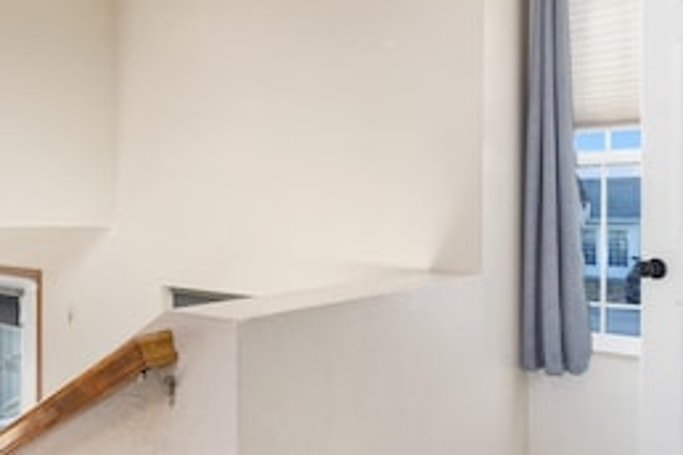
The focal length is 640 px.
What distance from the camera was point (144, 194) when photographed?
3.55 metres

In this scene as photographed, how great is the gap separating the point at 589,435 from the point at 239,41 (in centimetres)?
229

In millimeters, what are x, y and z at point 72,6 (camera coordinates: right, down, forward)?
(-1559, -1266, 3396)

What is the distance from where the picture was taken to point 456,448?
2.09 metres

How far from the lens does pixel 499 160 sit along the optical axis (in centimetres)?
257

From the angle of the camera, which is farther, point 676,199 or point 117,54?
point 117,54

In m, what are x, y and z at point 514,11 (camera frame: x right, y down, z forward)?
(0.63, -0.86, 2.73)

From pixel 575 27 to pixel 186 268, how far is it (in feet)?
6.96

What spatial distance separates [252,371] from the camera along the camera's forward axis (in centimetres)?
112

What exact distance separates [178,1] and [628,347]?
2.67 meters

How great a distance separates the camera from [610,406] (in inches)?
109

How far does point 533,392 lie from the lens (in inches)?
114

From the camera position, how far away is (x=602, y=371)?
281 centimetres

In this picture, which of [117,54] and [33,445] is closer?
[33,445]

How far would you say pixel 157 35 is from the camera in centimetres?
346

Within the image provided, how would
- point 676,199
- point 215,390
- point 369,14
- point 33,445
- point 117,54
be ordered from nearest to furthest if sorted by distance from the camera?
point 215,390, point 33,445, point 676,199, point 369,14, point 117,54

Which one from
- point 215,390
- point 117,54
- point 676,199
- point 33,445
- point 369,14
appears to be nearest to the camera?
point 215,390

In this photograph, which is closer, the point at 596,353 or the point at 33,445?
the point at 33,445

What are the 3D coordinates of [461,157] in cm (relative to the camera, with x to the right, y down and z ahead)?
(38, -26, 246)

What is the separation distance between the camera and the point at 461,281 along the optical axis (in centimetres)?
217

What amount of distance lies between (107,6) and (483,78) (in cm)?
237

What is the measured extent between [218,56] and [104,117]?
877 millimetres

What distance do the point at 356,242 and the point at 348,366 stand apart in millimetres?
1355
